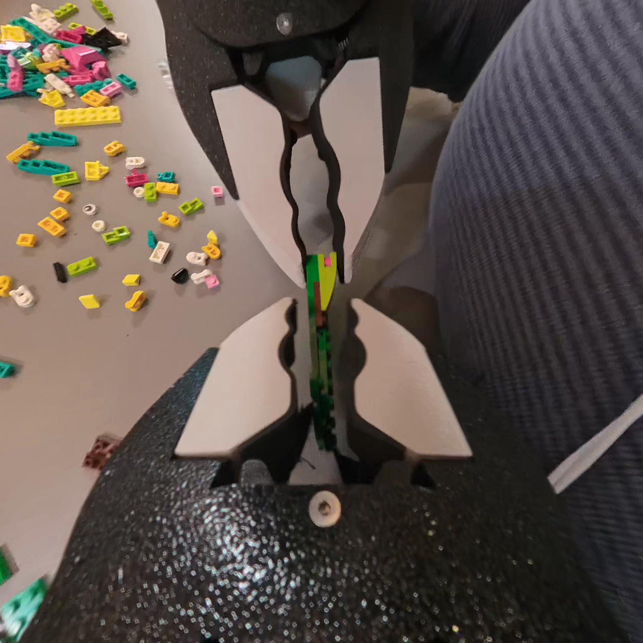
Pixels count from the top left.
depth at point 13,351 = 0.168m
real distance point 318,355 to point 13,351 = 0.194m
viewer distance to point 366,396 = 0.077m
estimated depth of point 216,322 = 0.189m
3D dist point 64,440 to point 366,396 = 0.186m
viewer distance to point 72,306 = 0.181m
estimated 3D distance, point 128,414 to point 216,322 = 0.075m
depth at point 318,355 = 0.128m
